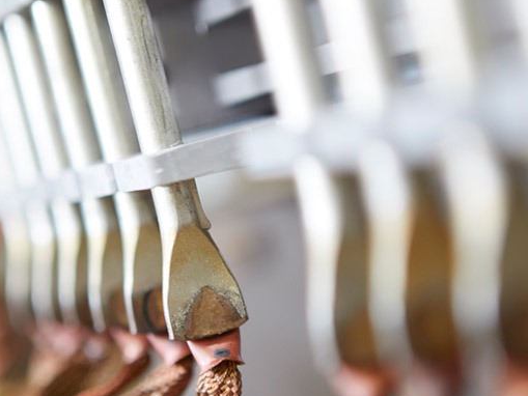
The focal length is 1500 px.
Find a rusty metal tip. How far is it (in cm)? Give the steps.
Location: (199, 288)
Edge pixels: (186, 227), (210, 336)
Apparent size = √((210 - 186)² + (336 - 227)²) = 112 px
Real size ≈ 2.4 cm
Depth = focal length · real size / apparent size = 1500 · 2.4 / 112 = 32.1 cm
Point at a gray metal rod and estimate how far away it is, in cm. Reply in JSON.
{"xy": [118, 148], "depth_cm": 34.1}
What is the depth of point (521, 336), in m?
0.375
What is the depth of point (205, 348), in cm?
32.0
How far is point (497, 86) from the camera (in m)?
0.348
